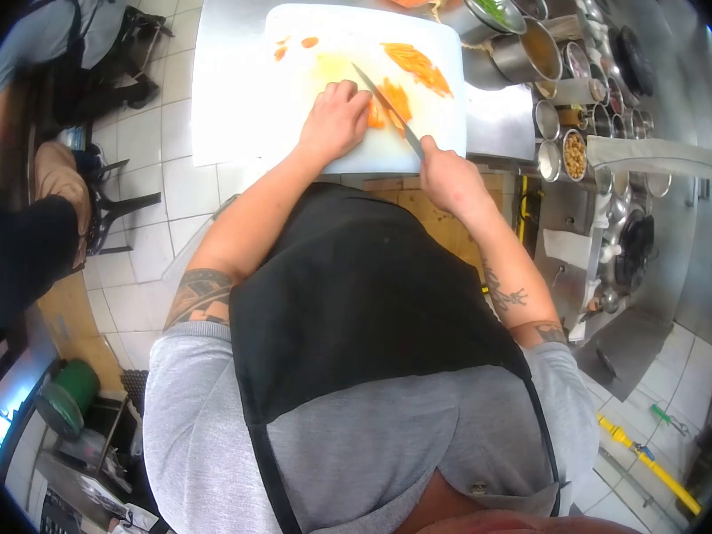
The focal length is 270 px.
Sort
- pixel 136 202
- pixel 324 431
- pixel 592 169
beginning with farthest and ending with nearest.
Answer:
pixel 136 202 > pixel 592 169 > pixel 324 431

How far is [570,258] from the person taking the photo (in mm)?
1029

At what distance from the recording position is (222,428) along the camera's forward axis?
131 mm

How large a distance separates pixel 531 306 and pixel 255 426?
14.56 inches

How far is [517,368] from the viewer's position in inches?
7.58

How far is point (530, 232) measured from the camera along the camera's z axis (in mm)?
1441

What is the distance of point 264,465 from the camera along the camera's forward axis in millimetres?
118

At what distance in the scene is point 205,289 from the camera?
23.4 cm

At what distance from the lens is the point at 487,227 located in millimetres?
333

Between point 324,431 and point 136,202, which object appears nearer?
point 324,431

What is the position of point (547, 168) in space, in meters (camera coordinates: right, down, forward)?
(0.562, -0.288, 0.624)

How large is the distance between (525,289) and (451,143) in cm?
31.5

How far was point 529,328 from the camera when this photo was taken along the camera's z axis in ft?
1.057

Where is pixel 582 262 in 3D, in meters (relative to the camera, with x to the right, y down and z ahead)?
(1.050, -0.018, 0.947)

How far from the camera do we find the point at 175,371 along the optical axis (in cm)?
16.9

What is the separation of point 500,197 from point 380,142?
148.9cm

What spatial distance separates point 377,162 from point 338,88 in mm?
156

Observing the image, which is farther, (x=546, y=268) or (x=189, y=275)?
(x=546, y=268)

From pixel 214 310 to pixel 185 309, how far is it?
31 mm

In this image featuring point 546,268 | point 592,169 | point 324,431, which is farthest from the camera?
point 546,268

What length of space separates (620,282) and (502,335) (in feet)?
4.950

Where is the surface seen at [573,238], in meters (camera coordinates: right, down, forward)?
(1.021, -0.130, 0.983)

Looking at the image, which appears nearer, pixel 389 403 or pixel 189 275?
pixel 389 403
